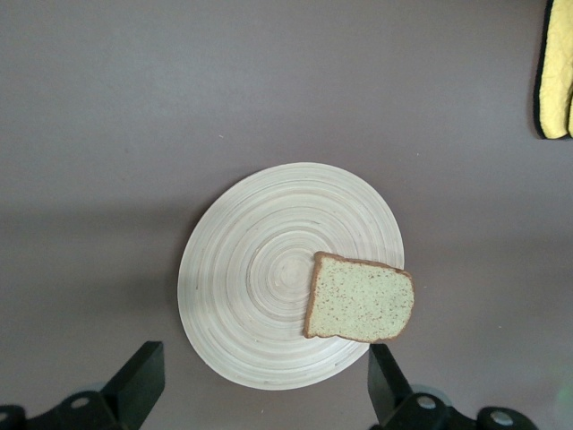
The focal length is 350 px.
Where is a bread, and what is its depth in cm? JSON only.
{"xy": [361, 300], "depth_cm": 46.6}
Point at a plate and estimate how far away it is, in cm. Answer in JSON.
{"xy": [247, 262], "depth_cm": 43.7}
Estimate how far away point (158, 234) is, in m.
0.405
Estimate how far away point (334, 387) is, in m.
0.539
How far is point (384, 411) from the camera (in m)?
0.121
